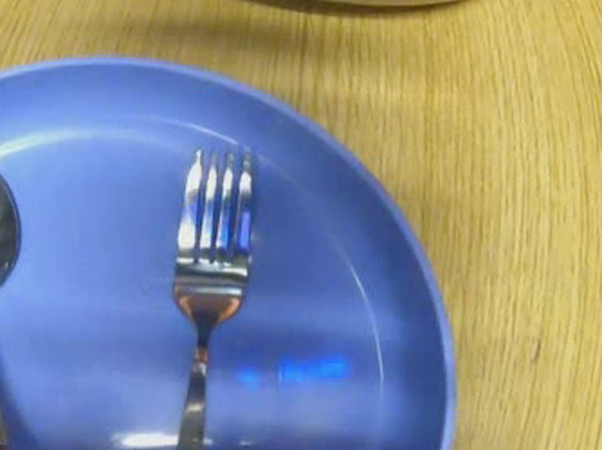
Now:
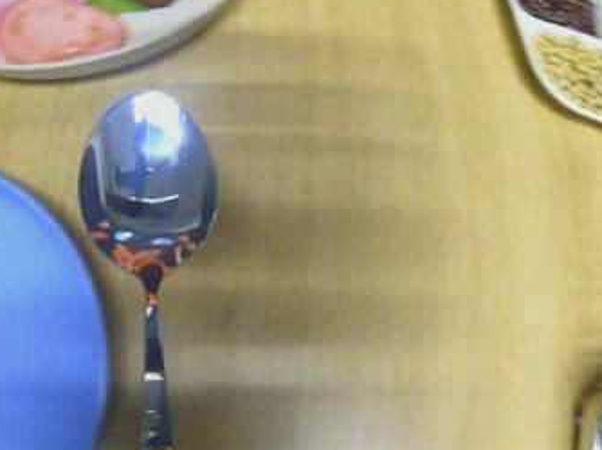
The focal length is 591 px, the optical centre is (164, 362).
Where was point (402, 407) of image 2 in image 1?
out of view
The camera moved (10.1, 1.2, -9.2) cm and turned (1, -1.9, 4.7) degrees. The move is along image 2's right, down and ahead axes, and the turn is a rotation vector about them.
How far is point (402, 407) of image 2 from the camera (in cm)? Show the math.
In image 1: out of view, so can't triangulate
Depth ≈ 24.6 cm
